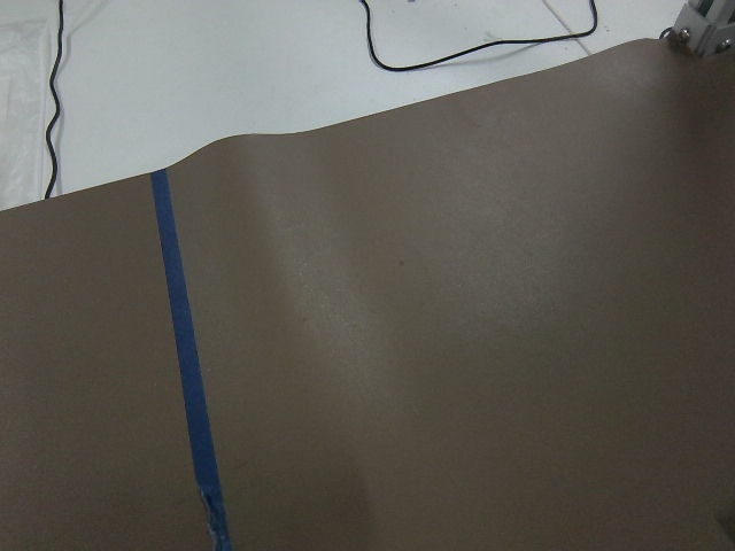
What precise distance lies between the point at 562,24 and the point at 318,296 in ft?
1.521

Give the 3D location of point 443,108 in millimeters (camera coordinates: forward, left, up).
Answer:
(357, -51, 114)

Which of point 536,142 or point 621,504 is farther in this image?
point 536,142

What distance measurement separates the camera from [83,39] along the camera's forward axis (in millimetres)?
583

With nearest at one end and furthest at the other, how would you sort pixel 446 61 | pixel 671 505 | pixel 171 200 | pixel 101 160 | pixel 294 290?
pixel 671 505 → pixel 294 290 → pixel 171 200 → pixel 101 160 → pixel 446 61

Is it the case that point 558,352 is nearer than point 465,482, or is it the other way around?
point 465,482

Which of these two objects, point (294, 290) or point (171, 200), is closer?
point (294, 290)

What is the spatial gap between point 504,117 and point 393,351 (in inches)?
7.15

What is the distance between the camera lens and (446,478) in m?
0.235

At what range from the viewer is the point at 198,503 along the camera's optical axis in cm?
23.4

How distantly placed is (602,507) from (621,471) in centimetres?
1.9

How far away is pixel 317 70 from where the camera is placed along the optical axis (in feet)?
1.787

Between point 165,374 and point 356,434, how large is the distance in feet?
0.328

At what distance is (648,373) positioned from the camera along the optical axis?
0.841ft

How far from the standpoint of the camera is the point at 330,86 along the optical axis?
531 mm

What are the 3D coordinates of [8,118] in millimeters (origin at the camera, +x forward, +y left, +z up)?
(521, 353, 157)

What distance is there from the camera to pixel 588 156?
32.9cm

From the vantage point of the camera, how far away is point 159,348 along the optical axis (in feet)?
0.899

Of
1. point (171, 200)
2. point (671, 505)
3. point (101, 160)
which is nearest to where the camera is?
point (671, 505)

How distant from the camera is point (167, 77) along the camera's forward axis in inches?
21.46

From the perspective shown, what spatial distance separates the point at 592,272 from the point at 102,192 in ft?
0.958

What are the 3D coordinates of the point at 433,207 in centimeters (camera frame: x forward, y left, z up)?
(31.4, -3.8, 4.2)
